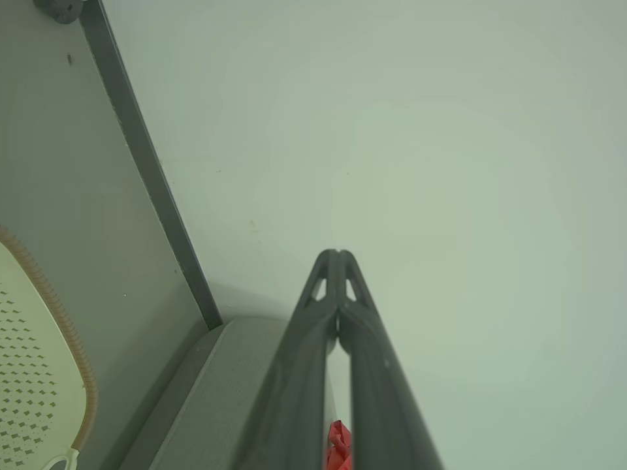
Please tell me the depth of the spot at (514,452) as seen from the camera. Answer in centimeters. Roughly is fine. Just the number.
98
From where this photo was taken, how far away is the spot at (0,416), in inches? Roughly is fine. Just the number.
15
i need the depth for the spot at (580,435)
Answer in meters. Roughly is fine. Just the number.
0.88
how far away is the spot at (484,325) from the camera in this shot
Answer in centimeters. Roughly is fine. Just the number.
75
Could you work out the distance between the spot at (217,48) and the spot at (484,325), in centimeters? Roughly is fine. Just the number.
82
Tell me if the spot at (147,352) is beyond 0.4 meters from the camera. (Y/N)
Y
